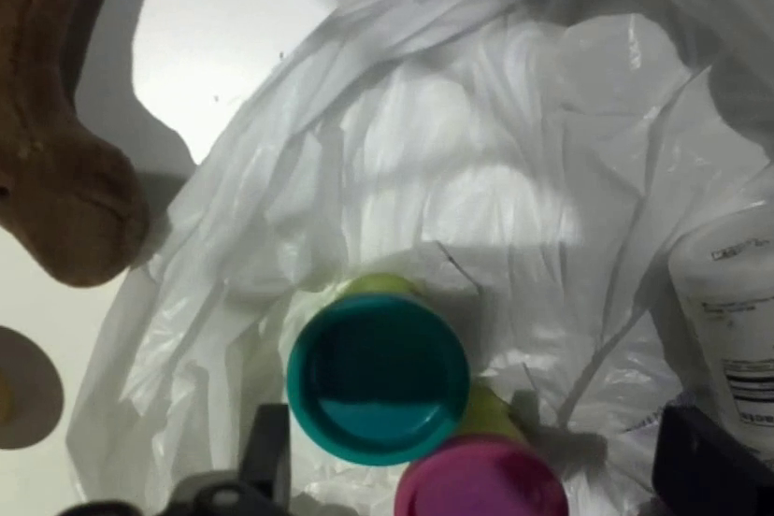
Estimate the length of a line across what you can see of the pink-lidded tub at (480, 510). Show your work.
Actual size ≈ 5.0 cm
Edge pixels: (393, 509), (567, 502)
Size in the image = √((567 − 393)² + (509 − 502)²) = 174 px
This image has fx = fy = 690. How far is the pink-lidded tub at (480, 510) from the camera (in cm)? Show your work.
Depth = focal length × actual size ÷ size in the image = 690 × 5.0 ÷ 174 = 19.8 cm
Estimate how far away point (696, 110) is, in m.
0.206
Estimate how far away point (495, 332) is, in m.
0.234
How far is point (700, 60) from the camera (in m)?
0.201
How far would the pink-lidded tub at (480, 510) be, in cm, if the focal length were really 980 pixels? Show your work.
Depth = focal length × actual size ÷ size in the image = 980 × 5.0 ÷ 174 = 28.2 cm
